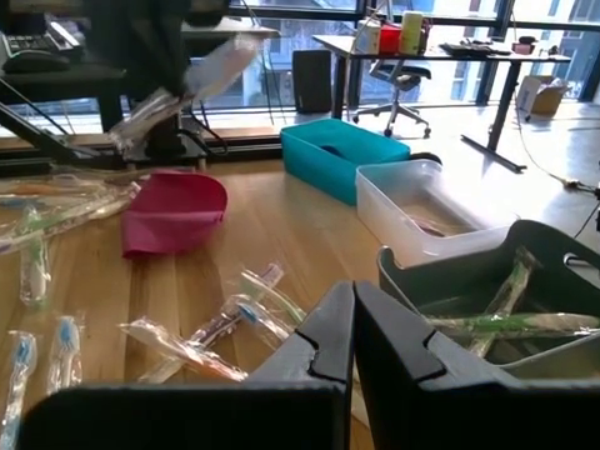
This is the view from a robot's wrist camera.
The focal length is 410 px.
<question>Which one is farther, camera-wise: the spot at (x=564, y=191) or the grey bin at (x=529, y=295)? Answer in a sentence.</question>
<answer>Between the spot at (x=564, y=191) and the grey bin at (x=529, y=295), the one lying at greater depth is the spot at (x=564, y=191).</answer>
<question>Quick one: depth of the spot at (x=484, y=279)? Answer in cm. Answer in a sentence.</question>
<answer>The range from the camera to the spot at (x=484, y=279) is 40.9 cm.</answer>
<question>Please report the distance between the lens and the spot at (x=253, y=348). Answer in cm. Answer in a sentence.</question>
<answer>Along the camera's viewing axis, the spot at (x=253, y=348) is 34.9 cm out.</answer>
